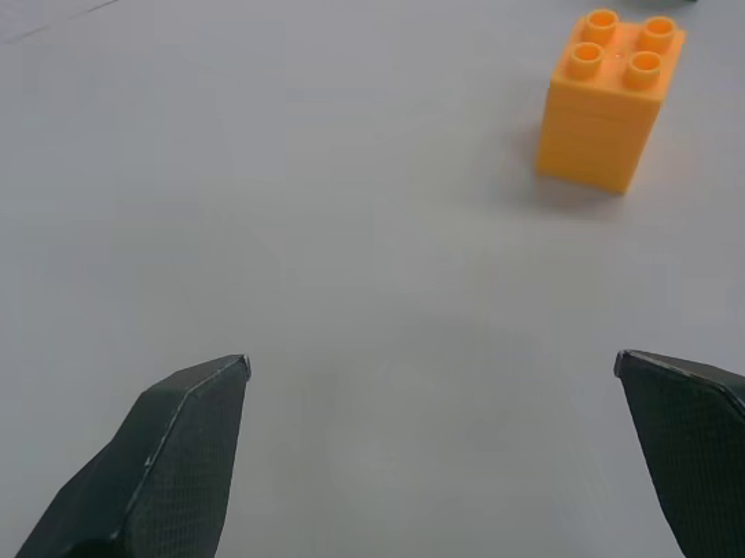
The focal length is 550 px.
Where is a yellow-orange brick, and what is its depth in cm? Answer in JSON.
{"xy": [615, 94], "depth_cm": 14.6}
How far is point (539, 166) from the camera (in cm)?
17.0
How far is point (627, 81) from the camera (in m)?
0.145
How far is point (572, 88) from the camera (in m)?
0.149
